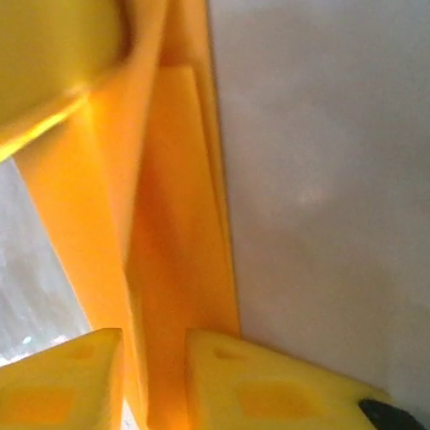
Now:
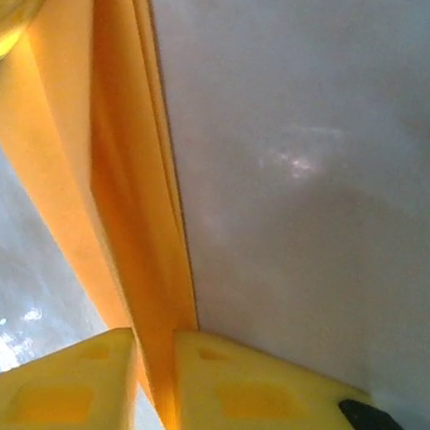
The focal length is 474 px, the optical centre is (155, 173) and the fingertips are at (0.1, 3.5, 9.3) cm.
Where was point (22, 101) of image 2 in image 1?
[71, 153]
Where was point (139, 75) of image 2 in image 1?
[200, 160]
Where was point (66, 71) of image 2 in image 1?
[118, 140]
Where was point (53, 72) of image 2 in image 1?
[106, 138]
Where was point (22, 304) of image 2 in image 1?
[48, 331]
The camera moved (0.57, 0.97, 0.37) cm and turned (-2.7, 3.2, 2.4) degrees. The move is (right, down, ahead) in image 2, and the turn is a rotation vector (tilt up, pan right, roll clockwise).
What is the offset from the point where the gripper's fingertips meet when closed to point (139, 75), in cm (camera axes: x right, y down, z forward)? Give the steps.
Match in image 1: (200, 160)
Lens distortion: small
Corrected for the turn = (200, 160) rotated by (2.7, -3.2, -2.4) degrees = (172, 136)
Shift in y = 136 - 75 = 61 px
Pixels from centre = 136 - 173 = -37 px
Depth = (focal length * move down - pixels from centre * move ahead) / shift = (474 * 0.97 - (-37) * 0.37) / 61 = (459.78 - (-13.69)) / 61 = 473.47 / 61 = 7.8 cm
Right of the camera = (x - centre x) * depth / focal length = (139 - 155) * 7.8 / 474 = -0.3 cm
Down from the camera = (y - centre y) * depth / focal length = (75 - 173) * 7.8 / 474 = -1.6 cm
From the fingertips = (right, down, depth) - fingertips = (-0.3, -1.6, 7.8) - (0.1, 3.5, 9.3) = (-0.4, -5.1, -1.5) cm
Would the fingertips close on that exact spot? no
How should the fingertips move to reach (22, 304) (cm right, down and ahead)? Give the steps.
Match in image 1: (48, 331)
Lens distortion: small
Corrected for the turn = (48, 331) rotated by (2.7, -3.2, -2.4) degrees = (28, 313)
Shift in y = 313 - 304 = 9 px, too small to triangulate
Depth: about 17.4 cm
Right of the camera = (x - centre x) * depth / focal length = (22 - 155) * 17.4 / 474 = -4.9 cm
Down from the camera = (y - centre y) * depth / focal length = (304 - 173) * 17.4 / 474 = 4.8 cm
From the fingertips = (right, down, depth) - fingertips = (-4.9, 4.8, 17.4) - (0.1, 3.5, 9.3) = (-5.0, 1.3, 8.1) cm
Would the fingertips close on that exact spot? no
